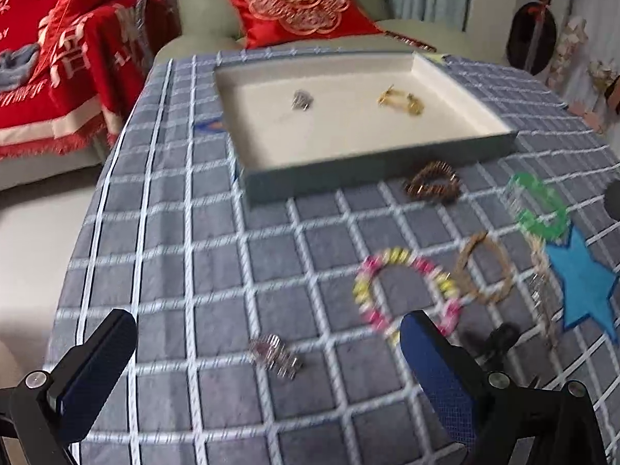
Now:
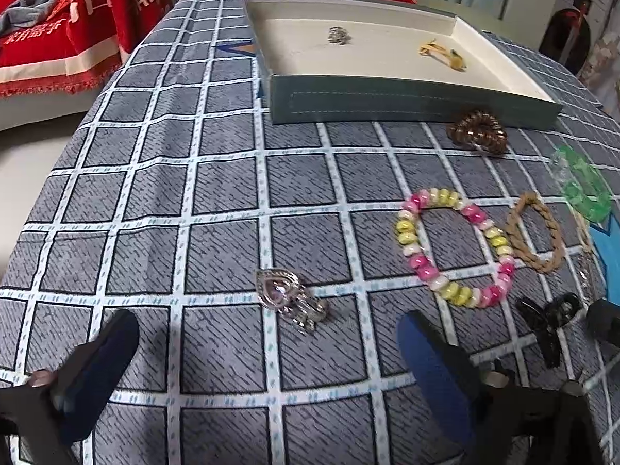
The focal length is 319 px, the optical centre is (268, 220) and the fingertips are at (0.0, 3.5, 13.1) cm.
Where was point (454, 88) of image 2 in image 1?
[405, 150]
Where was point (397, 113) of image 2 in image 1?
[355, 180]
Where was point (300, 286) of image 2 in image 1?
[282, 345]
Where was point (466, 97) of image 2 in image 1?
[418, 151]
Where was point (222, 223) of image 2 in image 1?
[218, 301]
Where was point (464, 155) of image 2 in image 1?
[418, 208]
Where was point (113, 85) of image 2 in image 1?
[108, 174]
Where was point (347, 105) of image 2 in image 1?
[311, 181]
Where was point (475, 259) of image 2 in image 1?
[425, 304]
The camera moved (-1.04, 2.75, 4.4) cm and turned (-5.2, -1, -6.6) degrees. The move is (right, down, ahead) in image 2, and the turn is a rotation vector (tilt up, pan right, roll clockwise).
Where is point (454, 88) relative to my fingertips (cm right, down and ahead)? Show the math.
Match in image 1: (405, 150)
Lens distortion: too large to triangulate
Estimated depth ≈ 17.6 cm
Right of the camera ≈ 12.6 cm
Down from the camera ≈ -9.0 cm
Offset = (right, down, depth) - fingertips = (12.6, -9.0, 17.6) - (0.0, 3.5, 13.1) = (12.6, -12.5, 4.5) cm
Would closing now pinch that exact spot? no
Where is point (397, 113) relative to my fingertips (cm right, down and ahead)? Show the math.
Match in image 1: (355, 180)
Lens distortion: too large to triangulate
Estimated depth ≈ 19.4 cm
Right of the camera ≈ 8.8 cm
Down from the camera ≈ -7.3 cm
Offset = (right, down, depth) - fingertips = (8.8, -7.3, 19.4) - (0.0, 3.5, 13.1) = (8.8, -10.8, 6.3) cm
Would closing now pinch that exact spot? no
